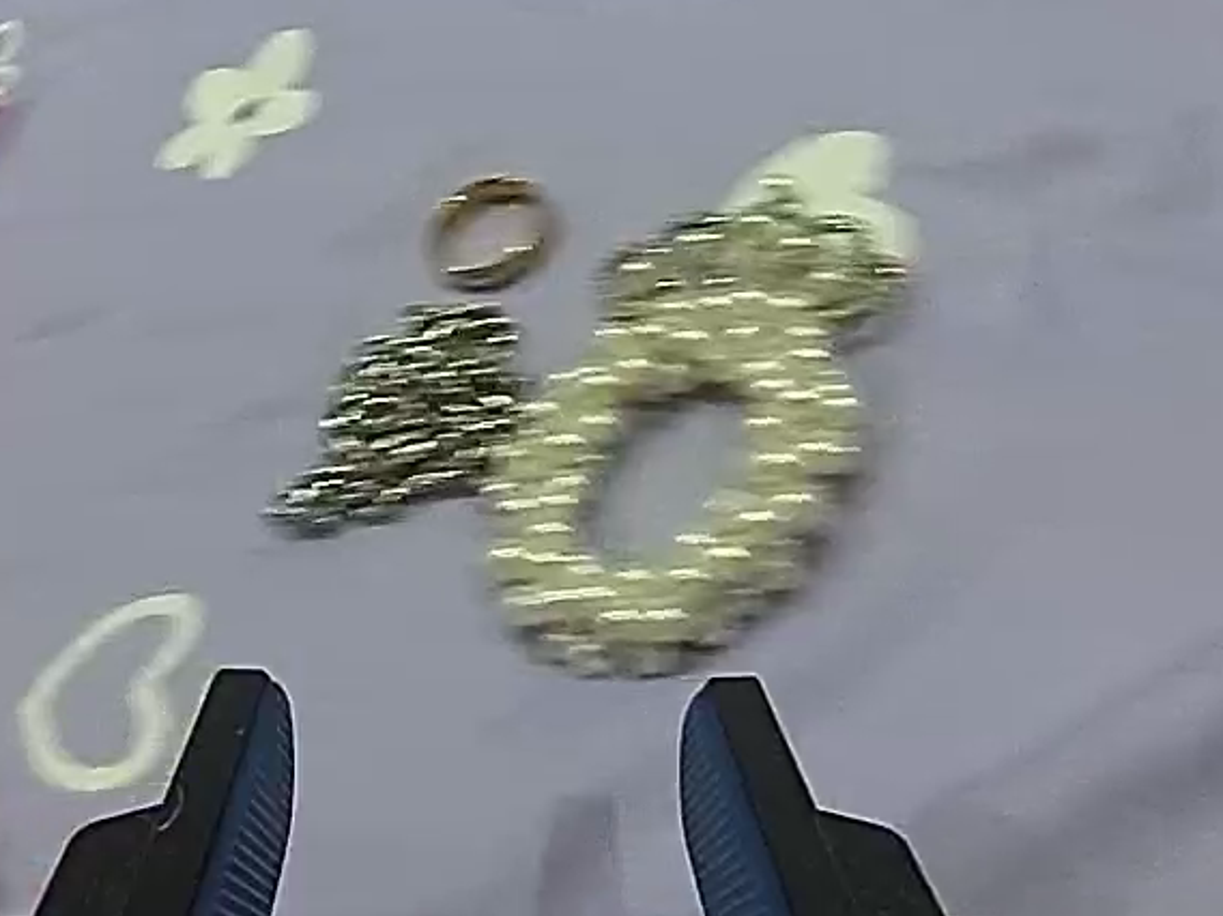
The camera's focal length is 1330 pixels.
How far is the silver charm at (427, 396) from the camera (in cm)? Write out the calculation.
Actual span: about 4.5 cm
Edges: (364, 524), (474, 302)
Span in pixels = sqrt((474 - 364)^2 + (524 - 302)^2) = 248 px
Depth = focal length * actual span / span in pixels = 1330 * 4.5 / 248 = 24.1 cm
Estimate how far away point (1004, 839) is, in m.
0.128
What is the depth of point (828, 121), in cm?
22.7
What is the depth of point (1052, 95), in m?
0.207
